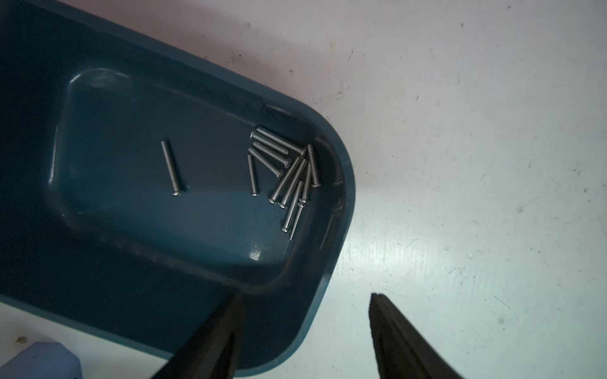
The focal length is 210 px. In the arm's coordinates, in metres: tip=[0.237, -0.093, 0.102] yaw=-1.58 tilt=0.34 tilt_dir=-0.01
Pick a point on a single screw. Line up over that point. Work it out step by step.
Single screw: at (171, 168)
Where the gripper would land: (304, 235)
Error right in the image ≈ -0.111 m
Error up in the image ≈ 0.054 m
Image right, in the arm's axes = (cos(yaw), sin(yaw)) = (cos(-1.58), sin(-1.58)) = (-0.009, -1.000)
Image up, in the arm's axes = (-sin(yaw), cos(yaw)) = (1.000, -0.009)
Move = error right × image right + error up × image up = -0.111 × (-0.009, -1.000) + 0.054 × (1.000, -0.009) = (0.055, 0.111) m
New position = tip + move = (0.237, -0.093) + (0.055, 0.111) = (0.292, 0.018) m
Distance to move = √(0.055² + 0.111²) = 0.124 m
Lined up before the move (within 0.02 m)? 0.124 ≥ 0.02, so no
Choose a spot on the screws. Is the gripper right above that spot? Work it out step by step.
Screws: at (292, 169)
Where the gripper would land: (304, 235)
Error right in the image ≈ -0.008 m
Error up in the image ≈ 0.053 m
Image right, in the arm's axes = (cos(yaw), sin(yaw)) = (cos(-1.58), sin(-1.58)) = (-0.009, -1.000)
Image up, in the arm's axes = (-sin(yaw), cos(yaw)) = (1.000, -0.009)
Move = error right × image right + error up × image up = -0.008 × (-0.009, -1.000) + 0.053 × (1.000, -0.009) = (0.053, 0.008) m
New position = tip + move = (0.237, -0.093) + (0.053, 0.008) = (0.290, -0.085) m
Distance to move = √(0.053² + 0.008²) = 0.054 m
Lined up (within 0.02 m)? 0.054 ≥ 0.02, so no
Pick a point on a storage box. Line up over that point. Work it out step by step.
Storage box: at (114, 164)
Where the gripper would land: (304, 235)
Error right in the image ≈ -0.160 m
Error up in the image ≈ 0.058 m
Image right, in the arm's axes = (cos(yaw), sin(yaw)) = (cos(-1.58), sin(-1.58)) = (-0.009, -1.000)
Image up, in the arm's axes = (-sin(yaw), cos(yaw)) = (1.000, -0.009)
Move = error right × image right + error up × image up = -0.160 × (-0.009, -1.000) + 0.058 × (1.000, -0.009) = (0.059, 0.159) m
New position = tip + move = (0.237, -0.093) + (0.059, 0.159) = (0.296, 0.066) m
Distance to move = √(0.059² + 0.159²) = 0.170 m
Lined up before the move (within 0.02 m)? 0.170 ≥ 0.02, so no
